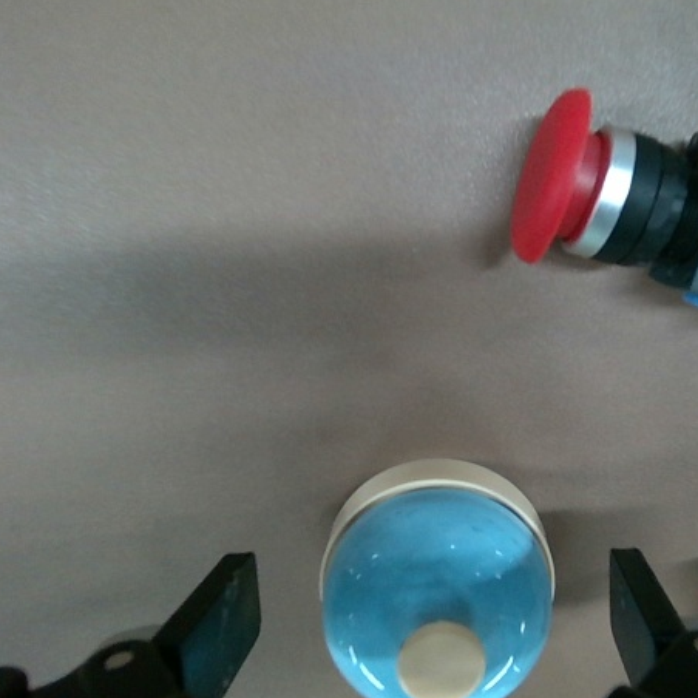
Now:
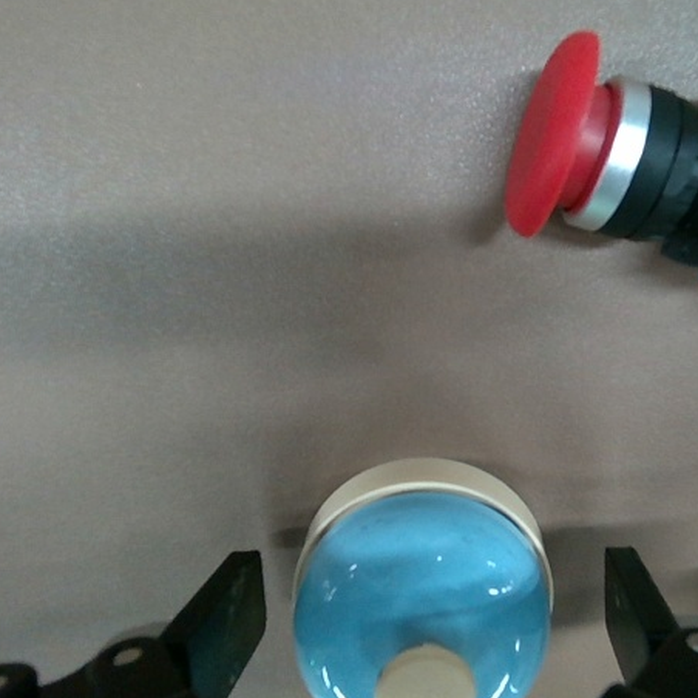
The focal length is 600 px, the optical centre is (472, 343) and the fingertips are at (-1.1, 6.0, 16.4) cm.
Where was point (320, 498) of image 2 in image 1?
[345, 494]
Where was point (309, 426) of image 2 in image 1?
[333, 430]
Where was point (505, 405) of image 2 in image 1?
[511, 411]
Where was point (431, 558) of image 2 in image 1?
[445, 546]
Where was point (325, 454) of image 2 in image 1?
[348, 455]
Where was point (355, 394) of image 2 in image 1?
[376, 401]
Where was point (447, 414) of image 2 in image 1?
[458, 419]
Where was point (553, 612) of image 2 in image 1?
[555, 599]
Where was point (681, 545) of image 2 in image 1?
[671, 539]
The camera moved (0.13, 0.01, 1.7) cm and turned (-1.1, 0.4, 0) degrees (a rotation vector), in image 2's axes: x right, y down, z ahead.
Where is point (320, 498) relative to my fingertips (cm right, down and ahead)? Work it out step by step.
Same point in image 1: (345, 494)
Lens distortion: small
Corrected for the turn = (345, 494) rotated by (1.1, -0.4, 0) degrees = (341, 482)
Parallax in x = 341 − 320 = 21 px
Pixels from centre = 341 − 472 = -131 px
Depth = (focal length × move right − pixels from centre × move ahead) / parallax = (600 × 0.13 − (-131) × 1.7) / 21 = (78 − (-222.7)) / 21 = 300.7 / 21 = 14.3 cm
Right of the camera = (x − centre x) × depth / focal length = (320 − 472) × 14.3 / 600 = -3.6 cm
Down from the camera = (y − centre y) × depth / focal length = (498 − 343) × 14.3 / 600 = 3.7 cm
Offset = (right, down, depth) − fingertips = (-3.6, 3.7, 14.3) − (-1.1, 6.0, 16.4) = (-2.5, -2.3, -2.1) cm
If I closed now, would that point be between the fingertips? no
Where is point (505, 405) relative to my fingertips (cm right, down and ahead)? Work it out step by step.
Same point in image 1: (511, 411)
Lens distortion: small
Corrected for the turn = (511, 411) rotated by (1.1, -0.4, 0) degrees = (507, 399)
Parallax in y = 399 − 405 = -6 px, too small to triangulate
Estimated depth ≈ 14.6 cm
Right of the camera = (x − centre x) × depth / focal length = (505 − 472) × 14.6 / 600 = 0.8 cm
Down from the camera = (y − centre y) × depth / focal length = (405 − 343) × 14.6 / 600 = 1.5 cm
Offset = (right, down, depth) − fingertips = (0.8, 1.5, 14.6) − (-1.1, 6.0, 16.4) = (1.9, -4.5, -1.8) cm
If I closed now, would that point be between the fingertips? no
